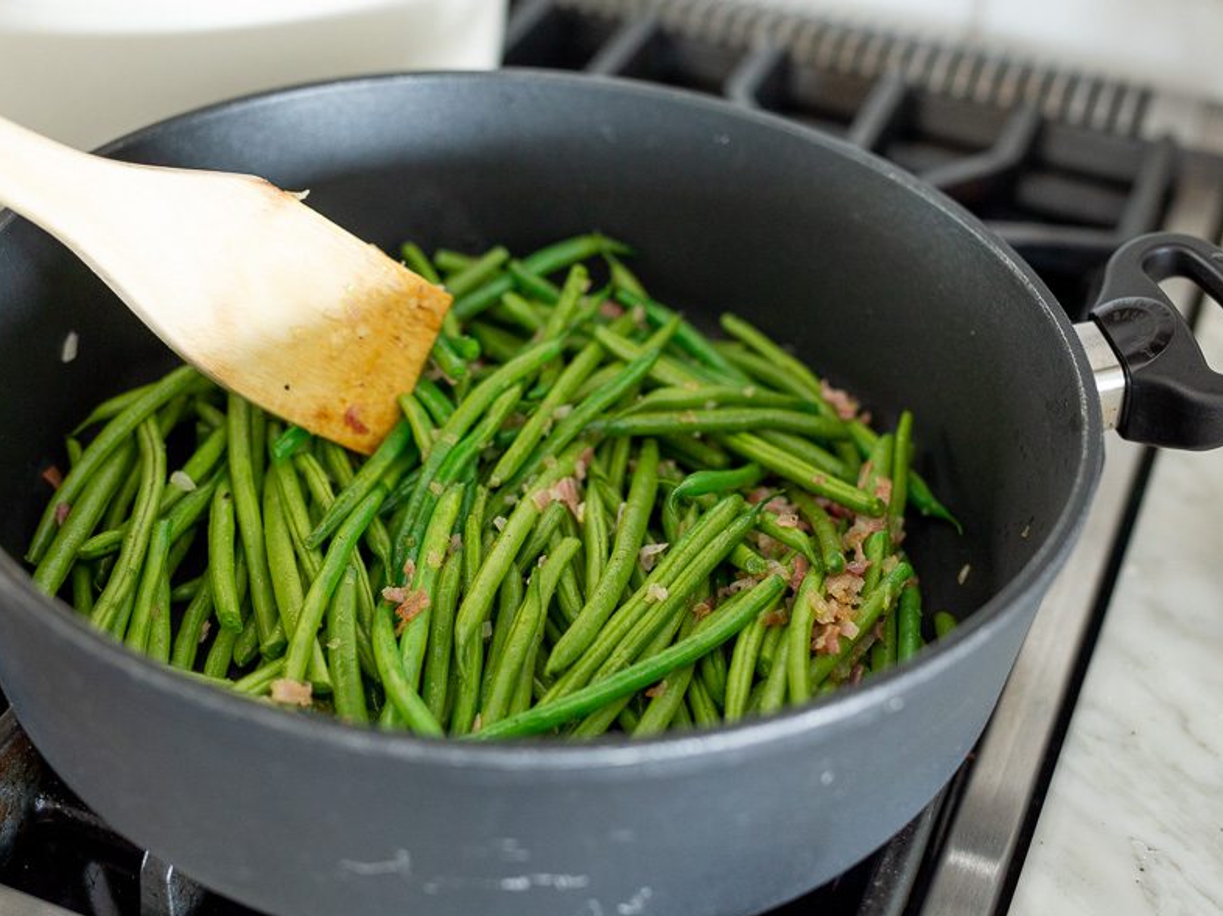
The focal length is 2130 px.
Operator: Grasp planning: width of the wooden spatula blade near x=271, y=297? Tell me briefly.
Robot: Close to 5.2 cm.
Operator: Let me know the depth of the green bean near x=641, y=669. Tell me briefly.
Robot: The camera is 52.0 cm from the green bean near x=641, y=669.
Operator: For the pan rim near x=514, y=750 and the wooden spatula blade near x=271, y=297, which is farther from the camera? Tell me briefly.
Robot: The wooden spatula blade, it's more distant.
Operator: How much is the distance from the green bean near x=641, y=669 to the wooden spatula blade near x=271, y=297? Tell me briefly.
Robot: I get 14.6 cm.
